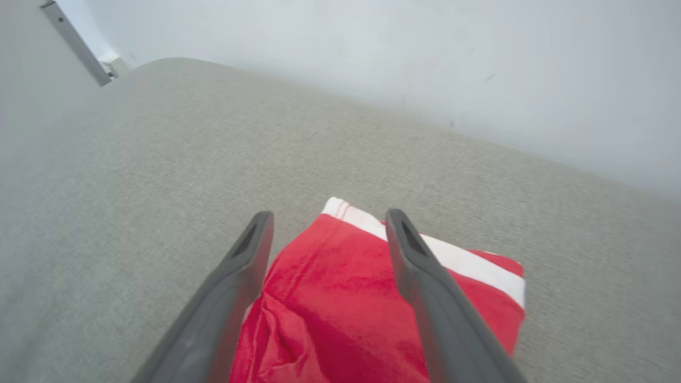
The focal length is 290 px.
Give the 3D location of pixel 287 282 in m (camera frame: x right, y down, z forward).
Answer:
(-0.034, 0.059, 0.179)

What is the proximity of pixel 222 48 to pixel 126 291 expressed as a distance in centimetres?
60.7

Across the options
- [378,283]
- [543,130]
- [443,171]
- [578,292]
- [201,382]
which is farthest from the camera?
[543,130]

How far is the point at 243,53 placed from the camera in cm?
64.5

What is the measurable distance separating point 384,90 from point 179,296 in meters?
0.455

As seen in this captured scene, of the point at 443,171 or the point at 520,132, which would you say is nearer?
the point at 443,171

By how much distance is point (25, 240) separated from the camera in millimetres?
281

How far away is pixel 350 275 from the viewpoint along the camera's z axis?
18.1 centimetres

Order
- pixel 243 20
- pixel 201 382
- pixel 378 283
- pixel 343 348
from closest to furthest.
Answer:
pixel 201 382 → pixel 343 348 → pixel 378 283 → pixel 243 20

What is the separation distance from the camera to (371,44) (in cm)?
48.1

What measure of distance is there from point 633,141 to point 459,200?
1.010 feet

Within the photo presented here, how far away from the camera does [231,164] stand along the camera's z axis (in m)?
0.314

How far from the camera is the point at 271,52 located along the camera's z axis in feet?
1.971

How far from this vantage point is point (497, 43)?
38.8 cm

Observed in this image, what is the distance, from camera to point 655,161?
369 mm

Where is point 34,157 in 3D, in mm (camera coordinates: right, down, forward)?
(-418, -47, 371)

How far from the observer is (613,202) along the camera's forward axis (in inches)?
10.26

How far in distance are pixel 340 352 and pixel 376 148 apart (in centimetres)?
22.3

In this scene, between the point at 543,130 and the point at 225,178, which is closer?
the point at 225,178

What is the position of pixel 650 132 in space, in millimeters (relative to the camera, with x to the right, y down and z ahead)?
(401, -77, 354)

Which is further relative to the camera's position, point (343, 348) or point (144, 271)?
point (144, 271)

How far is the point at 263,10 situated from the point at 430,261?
1.991 ft

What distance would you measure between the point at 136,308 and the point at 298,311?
155 mm
